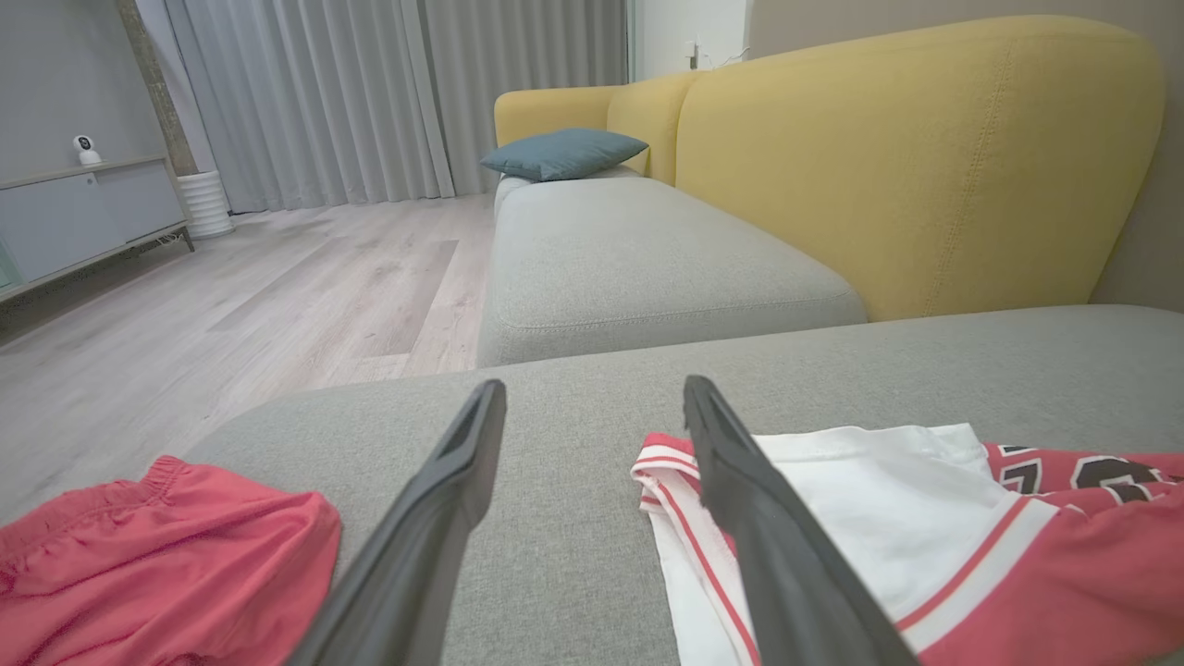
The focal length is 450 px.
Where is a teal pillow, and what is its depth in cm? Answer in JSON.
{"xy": [564, 153], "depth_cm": 159.1}
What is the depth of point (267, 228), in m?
2.80
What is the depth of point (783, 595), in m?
0.06
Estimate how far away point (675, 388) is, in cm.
36.5
